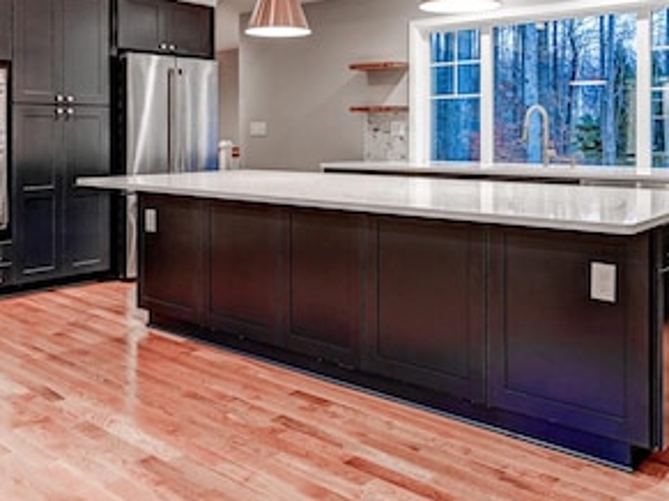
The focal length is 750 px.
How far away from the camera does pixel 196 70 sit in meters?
5.92

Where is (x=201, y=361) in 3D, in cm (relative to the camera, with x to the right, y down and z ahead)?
(-65, 52, 378)

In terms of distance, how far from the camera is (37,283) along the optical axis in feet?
17.3

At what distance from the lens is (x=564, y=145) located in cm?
556

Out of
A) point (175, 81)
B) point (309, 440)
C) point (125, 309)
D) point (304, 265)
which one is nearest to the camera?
point (309, 440)

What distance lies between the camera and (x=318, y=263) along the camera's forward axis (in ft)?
11.2

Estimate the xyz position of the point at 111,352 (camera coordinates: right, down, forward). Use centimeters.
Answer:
(-113, 50, 392)

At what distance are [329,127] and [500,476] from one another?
14.8ft

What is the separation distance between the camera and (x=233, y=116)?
36.1 feet

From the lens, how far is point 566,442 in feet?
9.24

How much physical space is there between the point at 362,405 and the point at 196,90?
11.6ft

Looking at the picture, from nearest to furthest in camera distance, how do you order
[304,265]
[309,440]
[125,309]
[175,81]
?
[309,440] → [304,265] → [125,309] → [175,81]

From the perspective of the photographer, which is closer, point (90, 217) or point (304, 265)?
point (304, 265)

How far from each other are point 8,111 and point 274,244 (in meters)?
2.51

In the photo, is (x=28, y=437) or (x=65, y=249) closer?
(x=28, y=437)

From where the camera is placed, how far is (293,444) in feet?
9.35

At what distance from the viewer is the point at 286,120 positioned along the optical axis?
23.0 ft

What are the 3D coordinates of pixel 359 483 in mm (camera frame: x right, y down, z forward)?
(80, 733, 2557)

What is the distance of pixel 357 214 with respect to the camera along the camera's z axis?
3230 mm

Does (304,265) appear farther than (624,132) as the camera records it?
No

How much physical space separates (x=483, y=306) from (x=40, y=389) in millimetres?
1953

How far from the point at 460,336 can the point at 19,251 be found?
340 cm

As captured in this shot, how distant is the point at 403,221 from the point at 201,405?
1125 mm
